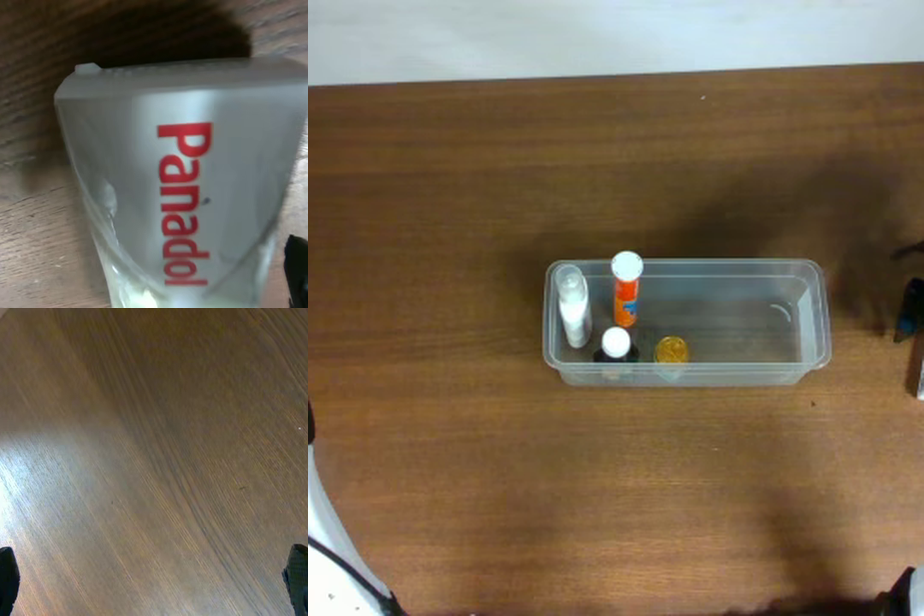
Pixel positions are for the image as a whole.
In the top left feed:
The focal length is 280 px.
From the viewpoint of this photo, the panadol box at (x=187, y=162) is 6.5 centimeters away.
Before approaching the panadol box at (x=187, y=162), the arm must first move 1.4 centimeters to the right and 4.2 centimeters up.
